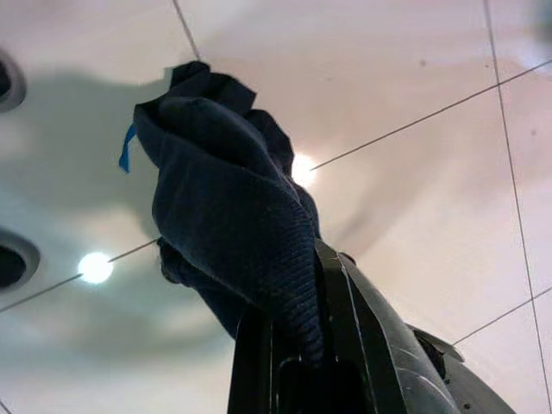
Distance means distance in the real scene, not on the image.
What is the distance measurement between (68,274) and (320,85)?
0.595 metres

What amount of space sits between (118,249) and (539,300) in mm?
1091

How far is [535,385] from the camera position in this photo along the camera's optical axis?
101.8 centimetres

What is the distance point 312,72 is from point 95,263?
550 mm

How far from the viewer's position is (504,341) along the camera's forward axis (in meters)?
0.956

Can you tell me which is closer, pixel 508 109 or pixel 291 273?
pixel 291 273

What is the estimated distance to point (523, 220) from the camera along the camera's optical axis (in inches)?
34.93

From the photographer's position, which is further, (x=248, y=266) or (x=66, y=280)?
(x=66, y=280)

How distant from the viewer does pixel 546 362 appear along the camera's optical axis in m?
1.010

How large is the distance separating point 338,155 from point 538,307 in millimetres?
759

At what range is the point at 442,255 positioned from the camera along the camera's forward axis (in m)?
0.844

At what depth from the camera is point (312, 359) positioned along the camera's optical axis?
65mm

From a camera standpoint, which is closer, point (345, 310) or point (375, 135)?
point (345, 310)

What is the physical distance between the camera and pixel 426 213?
2.645 ft

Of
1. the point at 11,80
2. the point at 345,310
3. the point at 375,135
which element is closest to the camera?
the point at 345,310

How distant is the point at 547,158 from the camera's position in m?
0.862

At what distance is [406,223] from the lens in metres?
0.797

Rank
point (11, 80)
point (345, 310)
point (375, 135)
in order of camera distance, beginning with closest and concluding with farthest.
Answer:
point (345, 310), point (11, 80), point (375, 135)

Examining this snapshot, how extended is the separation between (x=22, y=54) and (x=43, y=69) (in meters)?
0.031

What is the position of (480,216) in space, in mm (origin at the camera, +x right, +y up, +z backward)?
(508, -25, -853)

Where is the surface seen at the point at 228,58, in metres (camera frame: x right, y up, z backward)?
(-0.087, 0.272, -0.631)

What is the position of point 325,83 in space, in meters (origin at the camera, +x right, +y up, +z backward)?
(0.097, 0.246, -0.687)

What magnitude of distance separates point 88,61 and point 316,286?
64.0cm
